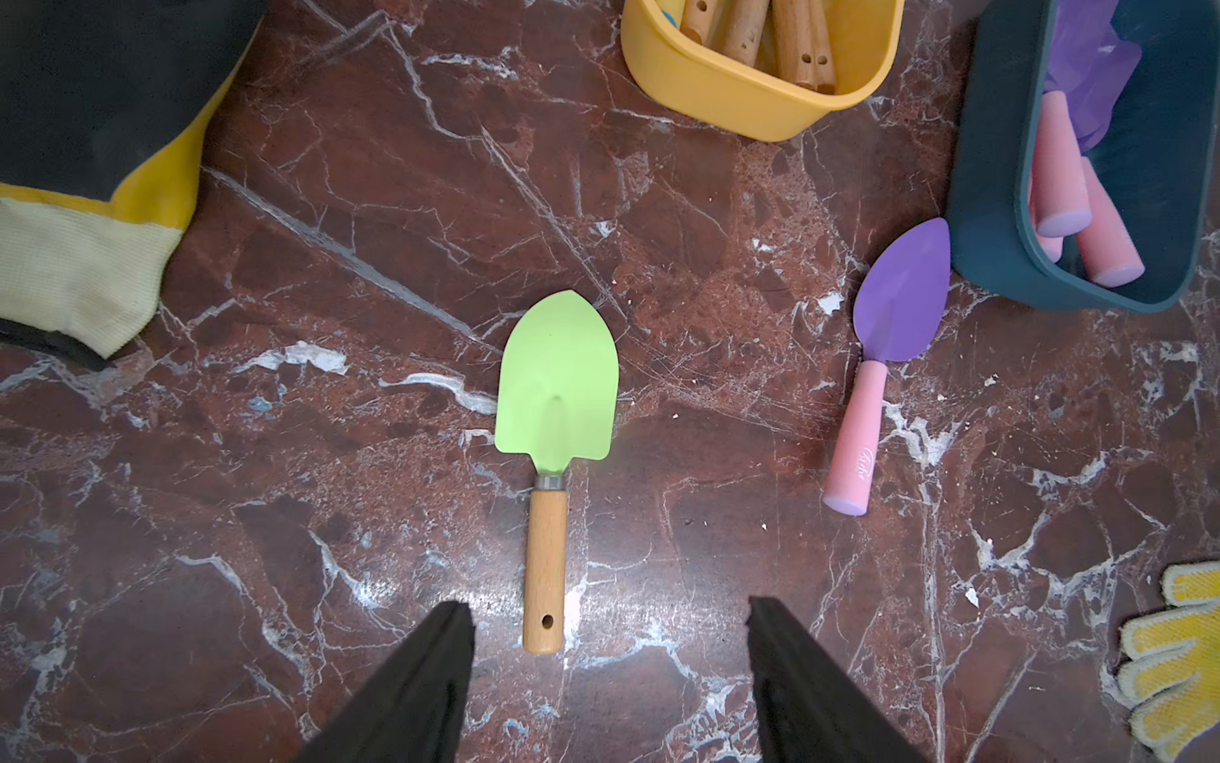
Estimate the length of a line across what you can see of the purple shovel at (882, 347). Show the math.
Physical size ≈ 21.2 cm
Endpoints: (823, 500), (934, 218)
Apparent size = √((934 − 823)² + (500 − 218)²) = 303 px
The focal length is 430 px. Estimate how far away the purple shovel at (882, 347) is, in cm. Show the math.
Depth = focal length × physical size / apparent size = 430 × 21.2 / 303 = 30.1 cm
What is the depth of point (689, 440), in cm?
28.6
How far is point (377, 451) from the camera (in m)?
0.246
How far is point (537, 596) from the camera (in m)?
0.233
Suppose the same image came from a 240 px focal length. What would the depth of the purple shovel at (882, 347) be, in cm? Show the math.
Depth = focal length × physical size / apparent size = 240 × 21.2 / 303 = 16.8 cm
